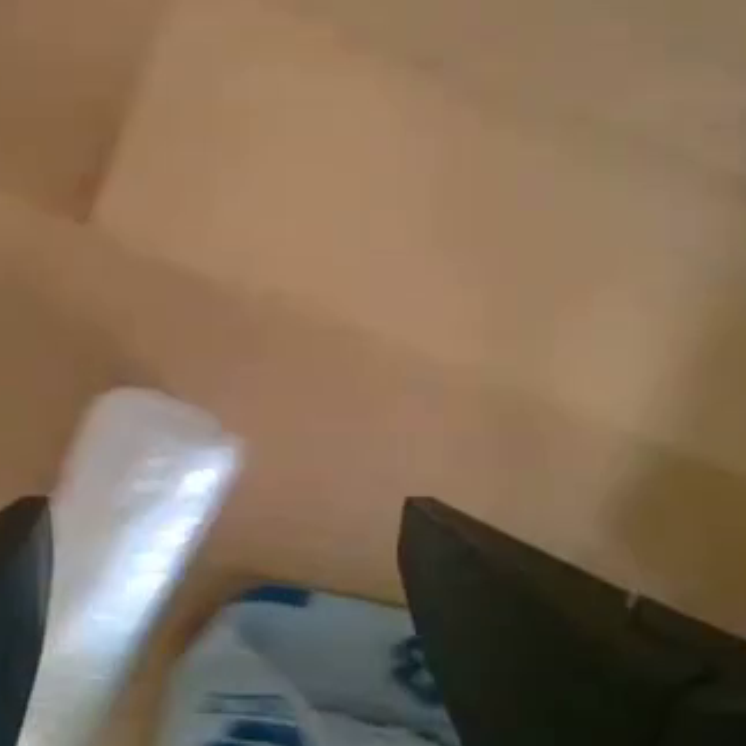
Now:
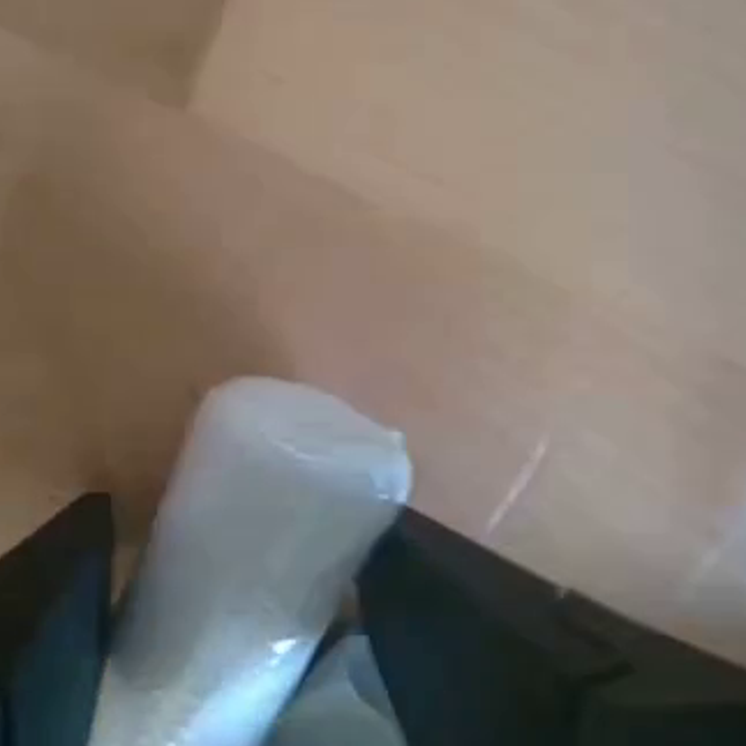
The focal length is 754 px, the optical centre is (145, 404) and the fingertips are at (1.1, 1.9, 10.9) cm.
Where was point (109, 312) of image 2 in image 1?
[37, 355]
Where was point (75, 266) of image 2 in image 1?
[14, 328]
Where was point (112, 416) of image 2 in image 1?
[41, 423]
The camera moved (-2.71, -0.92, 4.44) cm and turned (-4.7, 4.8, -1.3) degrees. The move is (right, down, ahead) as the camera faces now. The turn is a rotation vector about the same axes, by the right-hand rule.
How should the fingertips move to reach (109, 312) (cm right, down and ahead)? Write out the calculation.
In image 1: (37, 355)
Lens distortion: small
Without the rotation = (37, 355) rotated by (4.7, -4.8, 1.3) degrees = (-28, 288)
Disparity in x = -28 - 109 = -137 px
Pixels from centre = -28 - 145 = -173 px
Depth = (focal length * move right - pixels from centre * move ahead) / disparity = (754 * (-2.71) - (-173) * 4.44) / (-137) = (-2043.34 - (-768.12)) / (-137) = -1275.22 / (-137) = 9.3 cm
Right of the camera = (x - centre x) * depth / focal length = (109 - 145) * 9.3 / 754 = -0.4 cm
Down from the camera = (y - centre y) * depth / focal length = (312 - 404) * 9.3 / 754 = -1.1 cm
From the fingertips = (right, down, depth) - fingertips = (-0.4, -1.1, 9.3) - (1.1, 1.9, 10.9) = (-1.5, -3.0, -1.6) cm
Would the fingertips close on that exact spot? no
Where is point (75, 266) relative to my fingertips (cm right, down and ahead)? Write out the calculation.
In image 1: (14, 328)
Lens distortion: small
Without the rotation = (14, 328) rotated by (4.7, -4.8, 1.3) degrees = (-52, 259)
Disparity in x = -52 - 75 = -127 px
Pixels from centre = -52 - 145 = -197 px
Depth = (focal length * move right - pixels from centre * move ahead) / disparity = (754 * (-2.71) - (-197) * 4.44) / (-127) = (-2043.34 - (-874.68)) / (-127) = -1168.66 / (-127) = 9.2 cm
Right of the camera = (x - centre x) * depth / focal length = (75 - 145) * 9.2 / 754 = -0.9 cm
Down from the camera = (y - centre y) * depth / focal length = (266 - 404) * 9.2 / 754 = -1.7 cm
From the fingertips = (right, down, depth) - fingertips = (-0.9, -1.7, 9.2) - (1.1, 1.9, 10.9) = (-2.0, -3.6, -1.7) cm
Would the fingertips close on that exact spot? no
